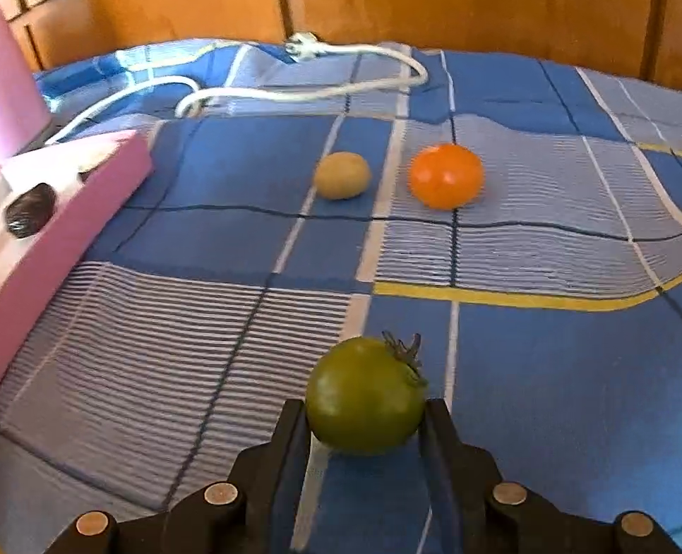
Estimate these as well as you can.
Between the green tomato located at x=364, y=394 and the orange tomato located at x=445, y=175, the lens is nearest to the green tomato.
The camera's distance to the blue checked cloth located at x=585, y=368 comes out to 139 mm.
Of point x=373, y=351 and the tan round fruit located at x=343, y=175, the one with the larger depth is the tan round fruit located at x=343, y=175.
Between point x=623, y=423 and point x=391, y=220, the one that lies farther from the camera is point x=391, y=220.
Point x=32, y=211 appears at a camera distance of 226 mm.
Point x=102, y=361 has a depth from the camera of 164 mm.
